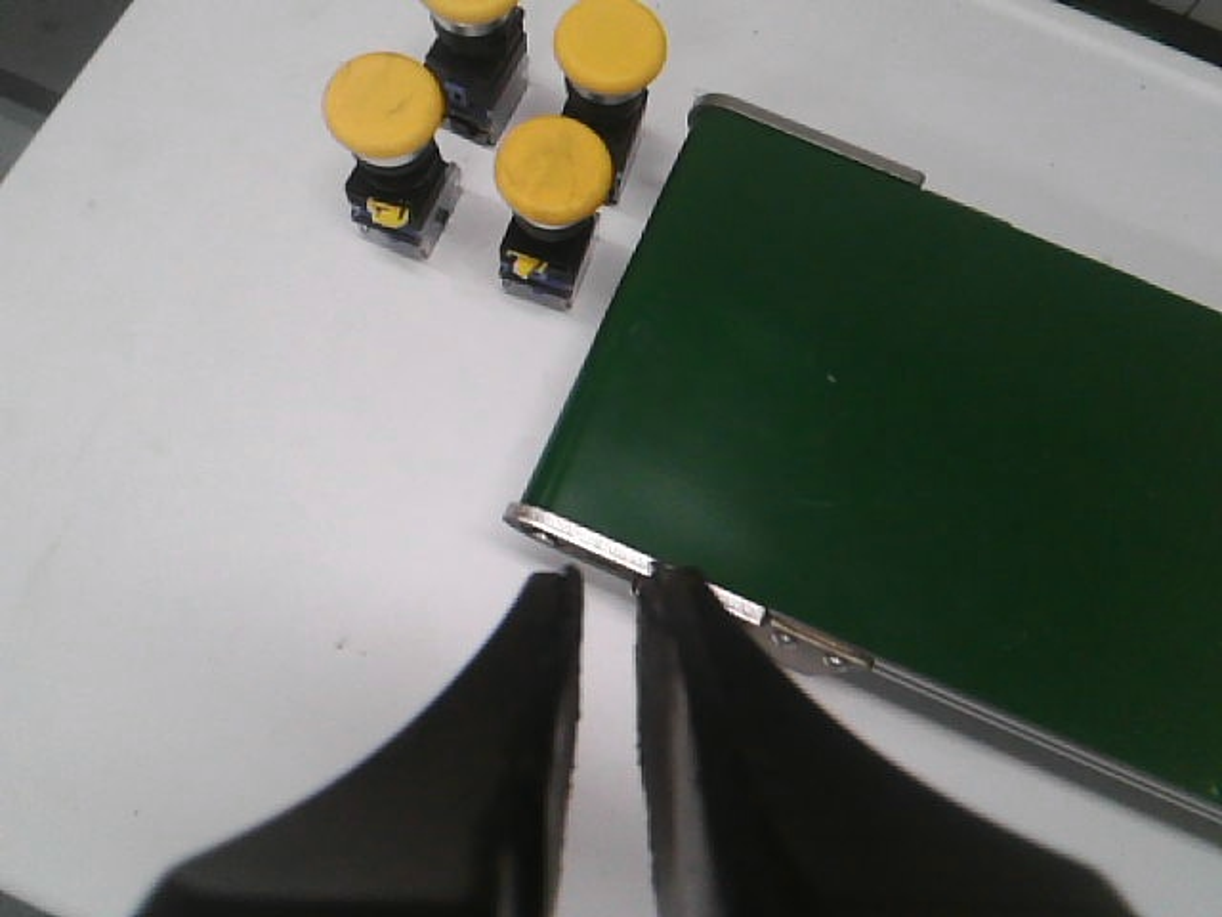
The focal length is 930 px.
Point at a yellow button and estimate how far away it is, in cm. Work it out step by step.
Position in the image: (554, 163)
Opposite edges: (502, 196), (605, 145)
Size in the image = √((605 − 502)² + (196 − 145)²) = 115 px
Actual size ≈ 3.8 cm
Depth = focal length × actual size / size in the image = 930 × 3.8 / 115 = 30.7 cm
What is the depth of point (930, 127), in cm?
40.4
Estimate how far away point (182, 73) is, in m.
0.385
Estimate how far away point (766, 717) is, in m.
0.082
